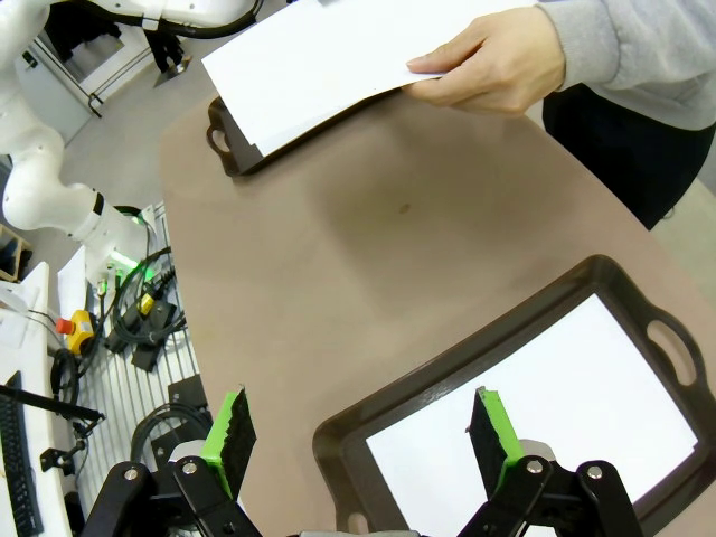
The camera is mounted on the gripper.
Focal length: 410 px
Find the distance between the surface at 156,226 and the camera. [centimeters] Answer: 90.2 centimeters
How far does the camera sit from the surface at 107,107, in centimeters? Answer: 323.8 centimeters
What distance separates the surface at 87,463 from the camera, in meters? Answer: 0.666 meters
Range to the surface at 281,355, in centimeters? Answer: 49.3 centimeters
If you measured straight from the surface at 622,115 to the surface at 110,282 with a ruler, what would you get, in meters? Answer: 1.046 meters
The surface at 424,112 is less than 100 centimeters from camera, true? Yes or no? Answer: yes
